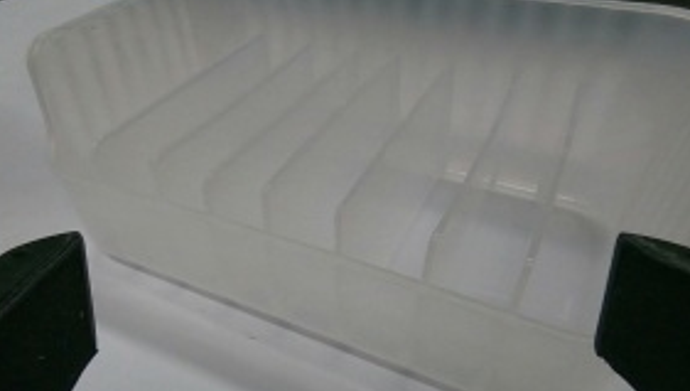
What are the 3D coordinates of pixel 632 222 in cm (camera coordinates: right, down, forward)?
(11.3, 1.1, 22.2)

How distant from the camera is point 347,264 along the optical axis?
158mm

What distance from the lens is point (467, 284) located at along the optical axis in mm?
223

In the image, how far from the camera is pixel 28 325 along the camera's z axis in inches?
2.56

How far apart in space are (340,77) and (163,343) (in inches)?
5.86

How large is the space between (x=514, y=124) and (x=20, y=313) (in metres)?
0.227

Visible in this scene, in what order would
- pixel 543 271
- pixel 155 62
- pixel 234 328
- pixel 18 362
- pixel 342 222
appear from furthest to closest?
pixel 155 62 → pixel 543 271 → pixel 234 328 → pixel 342 222 → pixel 18 362

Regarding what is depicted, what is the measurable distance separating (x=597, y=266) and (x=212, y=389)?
165 millimetres

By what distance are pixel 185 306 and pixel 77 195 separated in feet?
0.203

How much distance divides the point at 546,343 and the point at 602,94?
0.131 metres

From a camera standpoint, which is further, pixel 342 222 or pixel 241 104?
pixel 241 104

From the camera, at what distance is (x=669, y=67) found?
0.219 m

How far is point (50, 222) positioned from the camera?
0.253m

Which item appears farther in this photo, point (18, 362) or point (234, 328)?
point (234, 328)

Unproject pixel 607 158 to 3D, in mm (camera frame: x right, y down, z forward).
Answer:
(114, -16, 246)

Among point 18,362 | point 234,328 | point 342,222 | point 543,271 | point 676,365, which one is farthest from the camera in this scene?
point 543,271

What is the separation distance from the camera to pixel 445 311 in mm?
153

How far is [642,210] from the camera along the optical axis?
0.215 m

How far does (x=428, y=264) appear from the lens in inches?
6.04

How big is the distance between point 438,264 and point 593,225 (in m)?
0.116

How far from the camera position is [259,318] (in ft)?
0.679

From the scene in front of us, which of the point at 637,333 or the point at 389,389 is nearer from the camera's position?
the point at 637,333

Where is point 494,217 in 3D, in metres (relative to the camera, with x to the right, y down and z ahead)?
(0.069, 0.011, 0.255)
